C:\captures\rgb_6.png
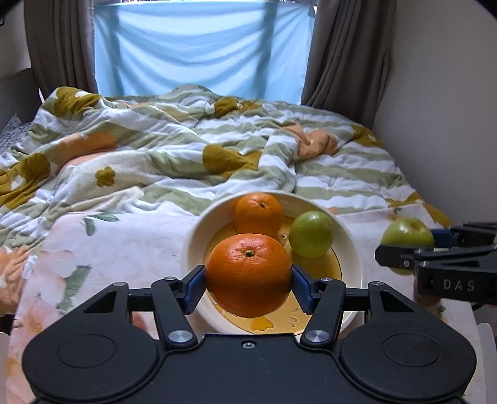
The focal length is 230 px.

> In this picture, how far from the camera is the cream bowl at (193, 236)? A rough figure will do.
24 centimeters.
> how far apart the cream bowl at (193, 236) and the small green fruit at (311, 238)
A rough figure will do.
13 centimeters.
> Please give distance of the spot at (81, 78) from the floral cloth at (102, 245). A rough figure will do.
131 centimeters.
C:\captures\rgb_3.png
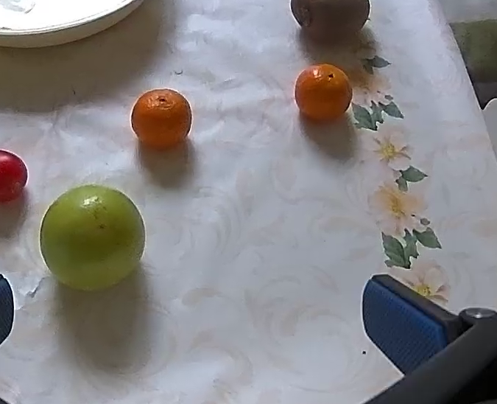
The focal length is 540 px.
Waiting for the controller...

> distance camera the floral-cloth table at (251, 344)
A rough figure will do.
27 centimeters.
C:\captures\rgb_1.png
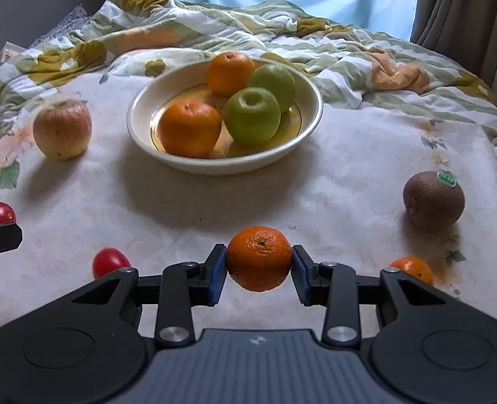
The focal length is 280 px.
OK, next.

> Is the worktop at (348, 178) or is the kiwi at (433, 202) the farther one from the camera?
The worktop.
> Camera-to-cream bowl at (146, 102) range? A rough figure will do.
29 centimeters.
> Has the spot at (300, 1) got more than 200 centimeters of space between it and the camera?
No.
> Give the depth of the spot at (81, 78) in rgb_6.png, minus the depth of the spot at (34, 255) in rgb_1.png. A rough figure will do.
70 centimeters.
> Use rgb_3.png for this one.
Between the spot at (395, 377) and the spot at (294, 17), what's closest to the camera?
The spot at (395, 377).
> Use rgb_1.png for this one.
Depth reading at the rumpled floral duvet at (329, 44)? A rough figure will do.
83 centimeters.
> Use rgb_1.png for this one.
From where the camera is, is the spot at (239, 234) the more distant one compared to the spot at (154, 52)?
No.
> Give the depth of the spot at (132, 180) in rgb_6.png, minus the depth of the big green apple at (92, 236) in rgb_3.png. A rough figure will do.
34 centimeters.
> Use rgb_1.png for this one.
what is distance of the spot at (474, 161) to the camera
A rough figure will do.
25 centimeters.
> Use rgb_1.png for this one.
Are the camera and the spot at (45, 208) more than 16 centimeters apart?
Yes.
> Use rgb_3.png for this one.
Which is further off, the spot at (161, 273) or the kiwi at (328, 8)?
The kiwi at (328, 8).
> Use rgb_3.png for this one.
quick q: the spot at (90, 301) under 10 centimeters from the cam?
No.
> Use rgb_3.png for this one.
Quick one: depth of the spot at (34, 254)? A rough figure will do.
28 centimeters.
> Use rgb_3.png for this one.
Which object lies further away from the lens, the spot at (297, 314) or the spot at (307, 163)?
The spot at (307, 163).
